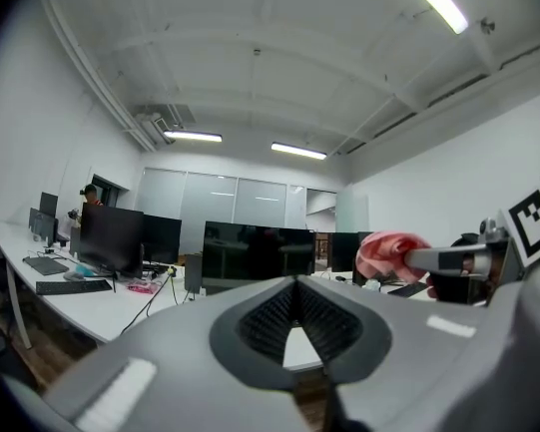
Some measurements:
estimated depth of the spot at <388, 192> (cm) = 231.3
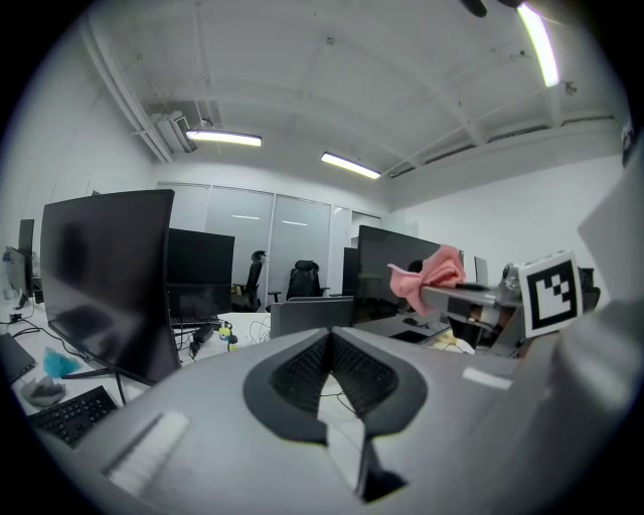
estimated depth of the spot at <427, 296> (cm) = 17.8
